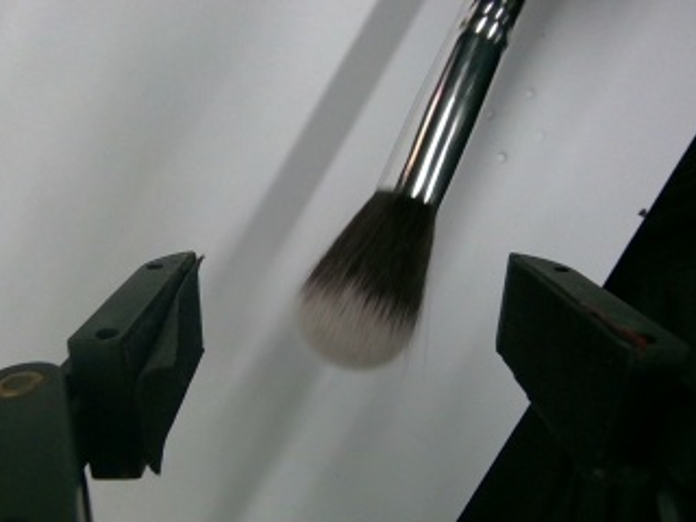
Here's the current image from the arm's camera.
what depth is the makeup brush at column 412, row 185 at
Close to 160 millimetres.

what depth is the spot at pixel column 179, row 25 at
Close to 143 millimetres.

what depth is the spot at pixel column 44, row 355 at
Close to 150 millimetres.

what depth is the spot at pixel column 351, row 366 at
Close to 166 millimetres.

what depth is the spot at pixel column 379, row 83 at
Close to 154 millimetres.

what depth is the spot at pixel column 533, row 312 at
Close to 91 millimetres.

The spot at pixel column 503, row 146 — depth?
I'd estimate 163 millimetres.

